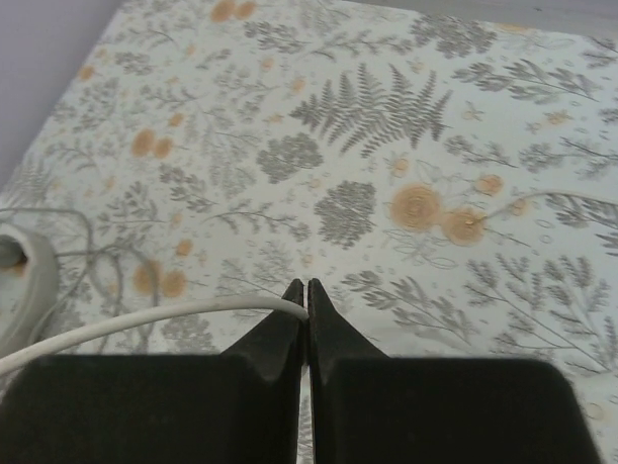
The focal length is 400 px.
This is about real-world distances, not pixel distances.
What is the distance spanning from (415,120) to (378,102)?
0.04 m

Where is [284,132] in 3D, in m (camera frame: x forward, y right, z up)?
(0.408, -0.025, 0.101)

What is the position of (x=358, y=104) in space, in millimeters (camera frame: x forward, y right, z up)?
(380, 47, 122)

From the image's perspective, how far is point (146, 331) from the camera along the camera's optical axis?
403 millimetres

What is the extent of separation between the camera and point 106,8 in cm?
66.5

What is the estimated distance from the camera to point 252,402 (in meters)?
0.04

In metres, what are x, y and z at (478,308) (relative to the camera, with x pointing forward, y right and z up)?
(0.280, 0.121, -0.055)

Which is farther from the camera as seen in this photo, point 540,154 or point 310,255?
point 310,255

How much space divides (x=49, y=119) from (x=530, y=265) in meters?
0.70

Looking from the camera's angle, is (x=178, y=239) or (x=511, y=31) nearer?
(x=511, y=31)

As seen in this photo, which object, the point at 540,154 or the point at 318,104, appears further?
the point at 318,104

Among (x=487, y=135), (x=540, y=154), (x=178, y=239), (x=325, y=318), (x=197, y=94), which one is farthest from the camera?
(x=197, y=94)

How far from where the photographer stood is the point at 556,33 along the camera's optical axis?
31.9 cm

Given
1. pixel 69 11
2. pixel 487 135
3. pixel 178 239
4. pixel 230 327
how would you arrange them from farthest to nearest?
pixel 69 11, pixel 178 239, pixel 230 327, pixel 487 135

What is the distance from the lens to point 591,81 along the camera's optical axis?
296mm

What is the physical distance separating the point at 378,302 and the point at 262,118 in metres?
0.24

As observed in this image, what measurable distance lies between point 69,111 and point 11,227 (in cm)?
21.9

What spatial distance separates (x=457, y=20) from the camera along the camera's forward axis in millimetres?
362

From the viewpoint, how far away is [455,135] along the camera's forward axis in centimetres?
32.8

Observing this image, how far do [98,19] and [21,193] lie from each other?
1.036 ft

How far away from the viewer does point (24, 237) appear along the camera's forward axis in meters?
0.48

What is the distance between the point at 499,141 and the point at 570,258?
10.4cm

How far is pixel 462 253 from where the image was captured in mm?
297
